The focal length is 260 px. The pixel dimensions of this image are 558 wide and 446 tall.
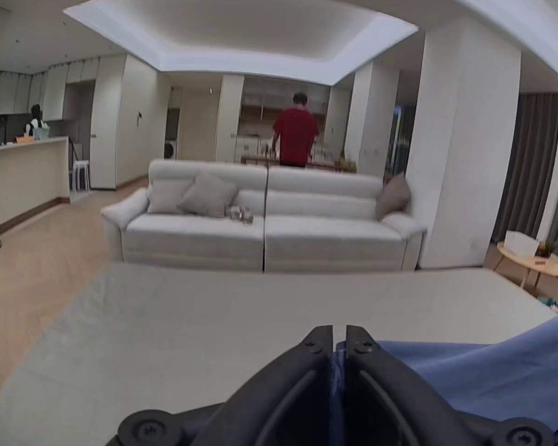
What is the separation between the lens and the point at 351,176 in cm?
246.7

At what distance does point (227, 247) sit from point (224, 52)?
4.26m

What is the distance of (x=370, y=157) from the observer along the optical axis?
11.861 feet

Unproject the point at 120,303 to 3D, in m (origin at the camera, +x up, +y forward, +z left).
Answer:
(-0.269, 0.790, 0.558)

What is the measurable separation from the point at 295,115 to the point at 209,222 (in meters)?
1.88

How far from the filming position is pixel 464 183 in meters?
1.75

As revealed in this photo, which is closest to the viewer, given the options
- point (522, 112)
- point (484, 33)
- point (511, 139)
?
point (484, 33)

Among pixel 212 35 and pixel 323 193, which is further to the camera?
pixel 212 35

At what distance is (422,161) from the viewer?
2.01 metres

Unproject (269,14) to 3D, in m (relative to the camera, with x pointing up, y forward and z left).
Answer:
(2.629, 2.681, 0.291)

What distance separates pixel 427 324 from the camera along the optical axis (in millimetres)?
755

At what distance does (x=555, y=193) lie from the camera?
190.6 cm

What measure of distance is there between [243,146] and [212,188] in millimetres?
3566

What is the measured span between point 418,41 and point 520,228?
2858mm

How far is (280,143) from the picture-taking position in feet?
10.82

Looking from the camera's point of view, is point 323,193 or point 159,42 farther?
point 159,42

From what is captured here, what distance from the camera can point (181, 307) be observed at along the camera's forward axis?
81.7cm

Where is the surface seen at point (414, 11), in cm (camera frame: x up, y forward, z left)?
(185.4, 154.7, -103.3)

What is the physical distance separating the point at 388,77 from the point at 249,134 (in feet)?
10.68

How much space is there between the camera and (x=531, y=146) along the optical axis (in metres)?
2.27

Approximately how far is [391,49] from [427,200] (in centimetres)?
207.9

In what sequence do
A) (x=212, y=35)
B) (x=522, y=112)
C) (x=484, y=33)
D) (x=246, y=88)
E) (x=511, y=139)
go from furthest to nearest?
(x=246, y=88) > (x=212, y=35) > (x=522, y=112) > (x=511, y=139) > (x=484, y=33)
